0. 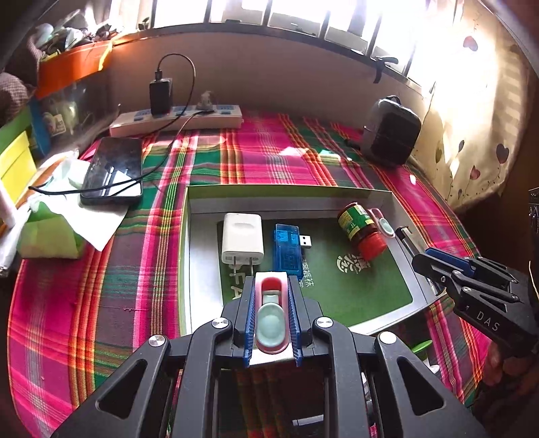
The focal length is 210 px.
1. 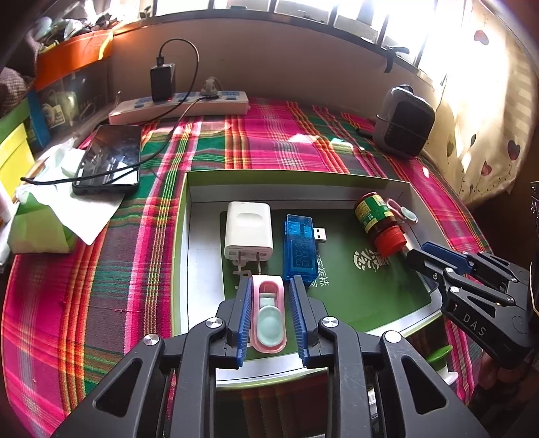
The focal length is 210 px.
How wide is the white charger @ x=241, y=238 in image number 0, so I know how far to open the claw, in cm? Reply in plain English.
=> Measured across, the white charger @ x=241, y=238 in image number 0 comes to 3.2 cm.
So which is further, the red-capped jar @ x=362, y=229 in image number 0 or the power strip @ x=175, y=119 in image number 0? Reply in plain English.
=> Of the two, the red-capped jar @ x=362, y=229 in image number 0 and the power strip @ x=175, y=119 in image number 0, the farther is the power strip.
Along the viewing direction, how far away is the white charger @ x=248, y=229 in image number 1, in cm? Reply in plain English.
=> The z-distance from the camera to the white charger @ x=248, y=229 in image number 1 is 14.1 cm.
